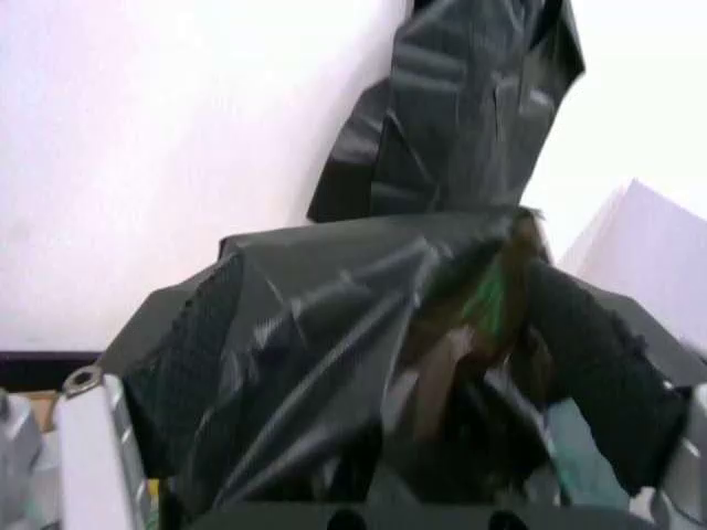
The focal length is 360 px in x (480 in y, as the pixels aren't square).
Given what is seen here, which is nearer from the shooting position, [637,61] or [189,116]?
[189,116]

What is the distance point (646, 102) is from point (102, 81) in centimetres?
73.9

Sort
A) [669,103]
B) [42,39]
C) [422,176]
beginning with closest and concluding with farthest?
[42,39] < [422,176] < [669,103]

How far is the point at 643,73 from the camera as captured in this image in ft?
1.76

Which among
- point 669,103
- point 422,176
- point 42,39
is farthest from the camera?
point 669,103

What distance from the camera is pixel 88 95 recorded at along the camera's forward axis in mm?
341

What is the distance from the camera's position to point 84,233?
38.4cm

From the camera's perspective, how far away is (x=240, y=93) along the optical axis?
0.38m

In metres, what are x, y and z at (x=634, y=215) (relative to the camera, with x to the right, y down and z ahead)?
(0.517, -0.070, 0.649)

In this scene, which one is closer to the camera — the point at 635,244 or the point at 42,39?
the point at 42,39

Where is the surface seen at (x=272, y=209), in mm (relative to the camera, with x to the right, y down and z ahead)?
(-96, -53, 438)

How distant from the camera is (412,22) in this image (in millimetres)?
393

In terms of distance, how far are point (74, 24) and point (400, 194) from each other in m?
0.34

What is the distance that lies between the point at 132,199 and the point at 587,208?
67.4cm

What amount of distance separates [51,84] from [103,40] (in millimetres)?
57

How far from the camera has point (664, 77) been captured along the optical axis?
55.3 centimetres

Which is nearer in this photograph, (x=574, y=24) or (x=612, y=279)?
(x=574, y=24)

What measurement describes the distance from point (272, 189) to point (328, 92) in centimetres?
10.7

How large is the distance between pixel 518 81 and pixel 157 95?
0.42 metres

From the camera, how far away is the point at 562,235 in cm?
60.9

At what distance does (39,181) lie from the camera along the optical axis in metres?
0.35

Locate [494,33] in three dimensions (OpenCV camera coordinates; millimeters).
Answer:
(163, -200, 406)

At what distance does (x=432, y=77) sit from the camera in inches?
15.84
